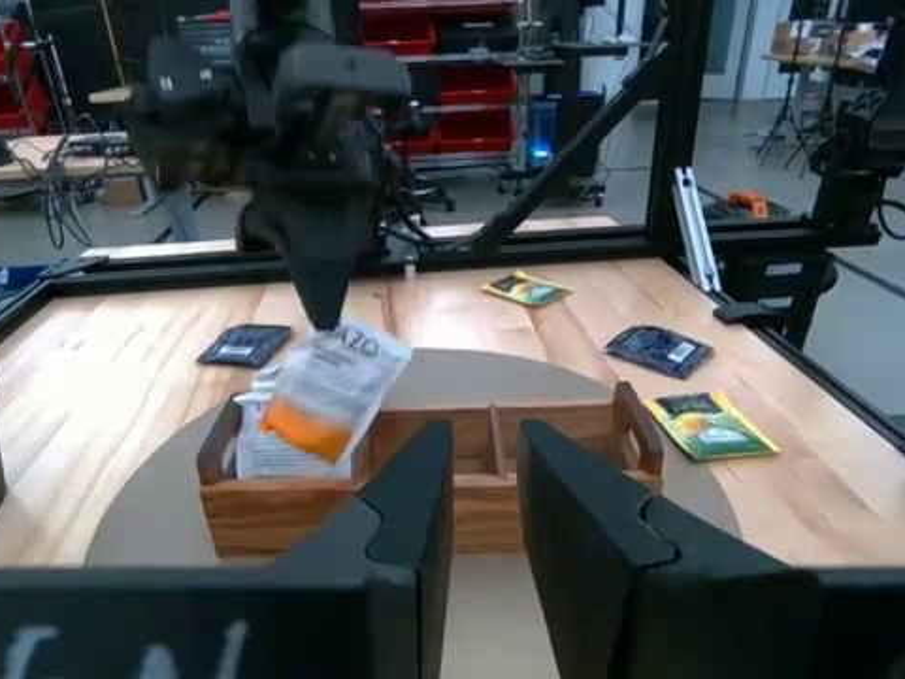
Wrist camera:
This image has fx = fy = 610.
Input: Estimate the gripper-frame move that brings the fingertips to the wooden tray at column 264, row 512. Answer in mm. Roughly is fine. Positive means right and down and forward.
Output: [-99, 138, 177]
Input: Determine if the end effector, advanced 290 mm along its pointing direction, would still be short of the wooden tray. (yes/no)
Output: no
